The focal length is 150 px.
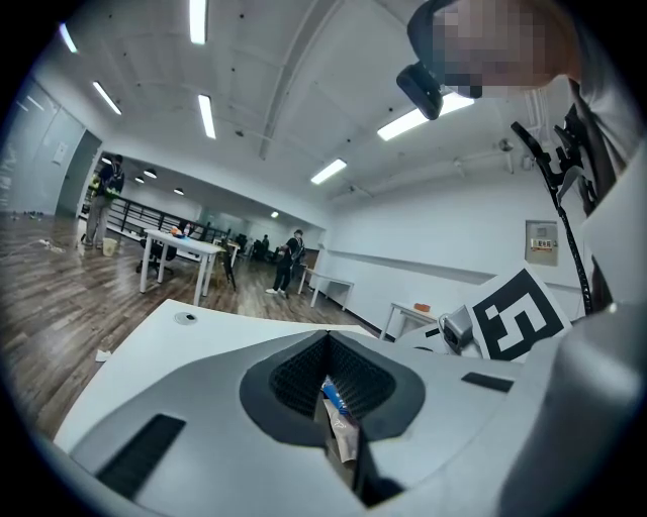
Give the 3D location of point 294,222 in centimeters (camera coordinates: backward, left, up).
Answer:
(-568.7, 121.0, 129.9)

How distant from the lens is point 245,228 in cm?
507.9

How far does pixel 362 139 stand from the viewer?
2354mm

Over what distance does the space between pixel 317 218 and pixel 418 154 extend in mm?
3240

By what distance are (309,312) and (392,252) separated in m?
1.96

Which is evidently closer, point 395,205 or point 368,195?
point 395,205

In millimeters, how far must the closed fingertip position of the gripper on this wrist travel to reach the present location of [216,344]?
331

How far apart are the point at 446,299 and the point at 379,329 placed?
1.35 meters

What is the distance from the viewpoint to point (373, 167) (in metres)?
2.93

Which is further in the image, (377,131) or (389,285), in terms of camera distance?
(389,285)

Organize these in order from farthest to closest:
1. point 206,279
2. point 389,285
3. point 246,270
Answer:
point 246,270 > point 389,285 > point 206,279

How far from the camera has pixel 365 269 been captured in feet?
11.27

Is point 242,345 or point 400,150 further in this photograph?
point 400,150

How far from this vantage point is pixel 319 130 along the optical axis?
8.055ft

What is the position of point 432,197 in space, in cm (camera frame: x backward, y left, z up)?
(-231.6, -187.9, 105.8)

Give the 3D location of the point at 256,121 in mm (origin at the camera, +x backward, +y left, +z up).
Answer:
(-2491, 1513, 2919)

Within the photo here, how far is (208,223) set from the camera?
4.37 metres

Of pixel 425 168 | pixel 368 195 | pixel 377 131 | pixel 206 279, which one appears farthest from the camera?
pixel 368 195

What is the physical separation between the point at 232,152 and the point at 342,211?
3.63 m

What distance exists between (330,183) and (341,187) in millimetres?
340

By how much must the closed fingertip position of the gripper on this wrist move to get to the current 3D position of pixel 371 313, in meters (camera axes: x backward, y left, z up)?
(-2.848, -0.910, -1.112)

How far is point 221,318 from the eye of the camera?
0.38m

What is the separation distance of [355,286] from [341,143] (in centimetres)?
311.5

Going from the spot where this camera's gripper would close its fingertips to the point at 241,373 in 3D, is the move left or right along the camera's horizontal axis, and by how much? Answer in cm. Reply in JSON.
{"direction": "left", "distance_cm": 4.6}

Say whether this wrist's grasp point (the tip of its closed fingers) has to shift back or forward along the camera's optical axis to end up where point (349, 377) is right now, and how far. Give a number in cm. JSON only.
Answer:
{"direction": "back", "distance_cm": 3.1}

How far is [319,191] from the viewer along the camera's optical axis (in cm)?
463.9

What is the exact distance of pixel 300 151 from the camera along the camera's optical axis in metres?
3.23
